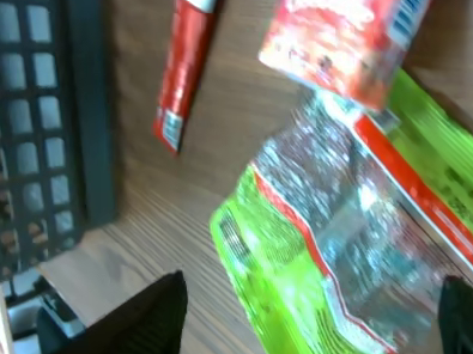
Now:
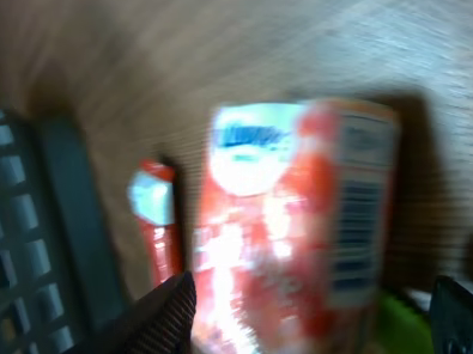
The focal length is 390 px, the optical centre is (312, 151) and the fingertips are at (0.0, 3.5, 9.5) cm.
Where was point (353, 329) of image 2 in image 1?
[394, 59]
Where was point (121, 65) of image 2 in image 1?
out of view
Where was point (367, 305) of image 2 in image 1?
[404, 50]
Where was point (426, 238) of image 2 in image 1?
[441, 33]
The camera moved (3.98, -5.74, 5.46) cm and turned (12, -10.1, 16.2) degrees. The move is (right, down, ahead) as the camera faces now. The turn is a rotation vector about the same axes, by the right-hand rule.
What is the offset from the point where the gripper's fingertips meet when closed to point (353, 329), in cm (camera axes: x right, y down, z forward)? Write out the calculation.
Match in image 1: (394, 59)
Lens distortion: small
With the camera's turn undone = (394, 59) rotated by (-12, 10.1, -16.2) degrees = (446, 110)
Shift in y = 110 - 329 = -219 px
Pixels from centre = 110 - 151 = -41 px
Depth = (focal length * move down - pixels from centre * move ahead) / shift = (390 * (-5.74) - (-41) * 5.46) / (-219) = (-2238.6 - (-223.86)) / (-219) = -2014.74 / (-219) = 9.2 cm
Right of the camera = (x - centre x) * depth / focal length = (353 - 312) * 9.2 / 390 = 1.0 cm
Down from the camera = (y - centre y) * depth / focal length = (329 - 151) * 9.2 / 390 = 4.2 cm
Offset = (right, down, depth) - fingertips = (1.0, 4.2, 9.2) - (0.0, 3.5, 9.5) = (1.0, 0.7, -0.3) cm
Between the fingers? yes
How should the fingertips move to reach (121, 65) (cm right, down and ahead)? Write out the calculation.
Match in image 1: out of view, so can't triangulate
Depth by eye ~ 22.6 cm
Right of the camera = (x - centre x) * depth / focal length = (121 - 312) * 22.6 / 390 = -11.1 cm
Down from the camera = (y - centre y) * depth / focal length = (65 - 151) * 22.6 / 390 = -5.0 cm
Offset = (right, down, depth) - fingertips = (-11.1, -5.0, 22.6) - (0.0, 3.5, 9.5) = (-11.1, -8.5, 13.1) cm
Between the fingers? no
